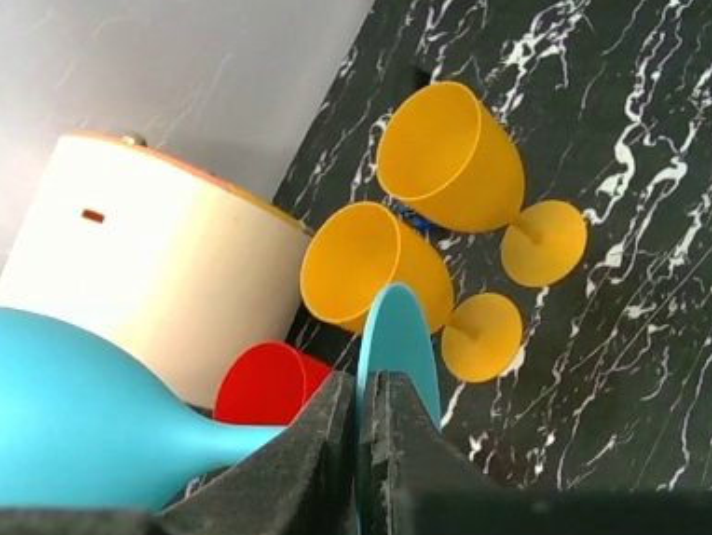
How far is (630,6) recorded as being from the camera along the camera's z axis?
61.4 centimetres

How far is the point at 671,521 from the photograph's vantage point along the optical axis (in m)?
0.032

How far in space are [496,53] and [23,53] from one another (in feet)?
1.404

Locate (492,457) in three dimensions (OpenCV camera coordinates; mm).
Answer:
(102, 141, 535)

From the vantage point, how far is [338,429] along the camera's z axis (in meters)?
0.113

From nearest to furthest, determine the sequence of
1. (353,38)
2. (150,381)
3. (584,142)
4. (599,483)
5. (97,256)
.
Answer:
(150,381) < (599,483) < (97,256) < (584,142) < (353,38)

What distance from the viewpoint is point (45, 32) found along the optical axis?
26.75 inches

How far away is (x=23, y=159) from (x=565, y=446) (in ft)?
1.774

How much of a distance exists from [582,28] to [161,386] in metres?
0.563

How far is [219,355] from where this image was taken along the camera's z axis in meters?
0.587

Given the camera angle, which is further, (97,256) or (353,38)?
(353,38)

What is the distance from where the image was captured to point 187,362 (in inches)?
22.43

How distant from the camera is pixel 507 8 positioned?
0.710 m

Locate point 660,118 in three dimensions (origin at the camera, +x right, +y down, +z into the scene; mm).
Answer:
(234, -115, 554)

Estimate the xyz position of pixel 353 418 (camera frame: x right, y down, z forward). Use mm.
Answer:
(0, 28, 135)

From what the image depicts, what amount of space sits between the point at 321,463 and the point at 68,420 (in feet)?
0.352

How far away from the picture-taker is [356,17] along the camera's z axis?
86.6 cm

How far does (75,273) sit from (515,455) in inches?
13.79

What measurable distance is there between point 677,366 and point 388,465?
0.436 m

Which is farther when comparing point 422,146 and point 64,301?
point 64,301

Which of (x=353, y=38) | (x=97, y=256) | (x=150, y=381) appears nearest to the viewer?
(x=150, y=381)

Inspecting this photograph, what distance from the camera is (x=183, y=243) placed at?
1.827ft

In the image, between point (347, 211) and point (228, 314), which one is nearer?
point (347, 211)
